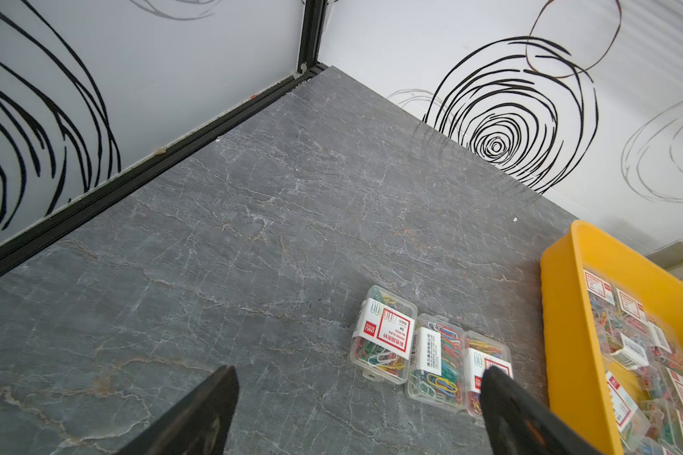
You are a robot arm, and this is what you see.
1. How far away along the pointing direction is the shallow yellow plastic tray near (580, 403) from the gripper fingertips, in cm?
7.4 cm or so.
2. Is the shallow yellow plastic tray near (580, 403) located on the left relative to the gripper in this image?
no
